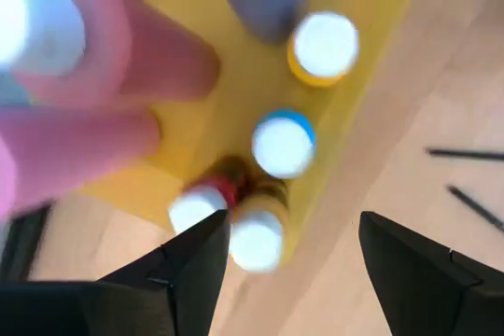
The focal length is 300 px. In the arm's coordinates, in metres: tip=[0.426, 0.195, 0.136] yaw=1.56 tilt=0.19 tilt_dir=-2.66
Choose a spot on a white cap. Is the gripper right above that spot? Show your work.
White cap: at (326, 36)
Spot straight below the gripper: (295, 164)
Offset right in the image ≈ 0.012 m
Offset up in the image ≈ 0.071 m
Image right, in the arm's axes = (cos(yaw), sin(yaw)) = (cos(1.56), sin(1.56)) = (0.011, 1.000)
Image up, in the arm's axes = (-sin(yaw), cos(yaw)) = (-1.000, 0.011)
Move = offset right × image right + offset up × image up = 0.012 × (0.011, 1.000) + 0.071 × (-1.000, 0.011) = (-0.071, 0.013) m
New position = tip + move = (0.426, 0.195) + (-0.071, 0.013) = (0.355, 0.208) m
Length of the move = √((-0.071)² + 0.013²) = 0.072 m
Lined up (within 0.02 m)? 0.072 ≥ 0.02, so no
